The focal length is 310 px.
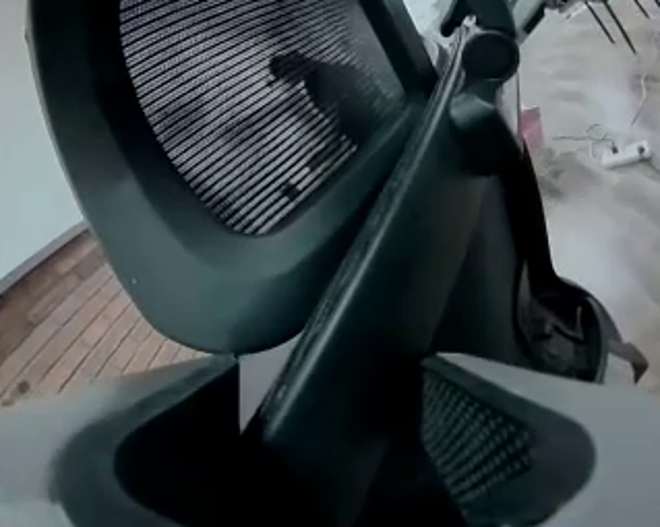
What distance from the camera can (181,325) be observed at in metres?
0.122

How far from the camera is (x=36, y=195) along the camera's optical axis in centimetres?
77.1

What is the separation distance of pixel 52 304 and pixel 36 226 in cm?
24.7

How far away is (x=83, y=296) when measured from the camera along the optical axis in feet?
2.856

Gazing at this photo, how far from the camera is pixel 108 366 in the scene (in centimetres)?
83.4

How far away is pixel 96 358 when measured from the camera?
2.674ft

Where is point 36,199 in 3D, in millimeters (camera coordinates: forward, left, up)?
(767, 952, 159)

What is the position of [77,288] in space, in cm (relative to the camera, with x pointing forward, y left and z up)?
(86.6, 81.7, -11.6)

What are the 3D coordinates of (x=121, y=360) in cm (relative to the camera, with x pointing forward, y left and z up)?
(87.2, 64.1, -32.8)

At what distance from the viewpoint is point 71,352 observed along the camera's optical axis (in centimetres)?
76.6

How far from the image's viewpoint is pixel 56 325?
765 millimetres

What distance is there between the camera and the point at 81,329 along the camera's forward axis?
32.30 inches

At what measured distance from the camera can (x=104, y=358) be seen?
2.743 feet
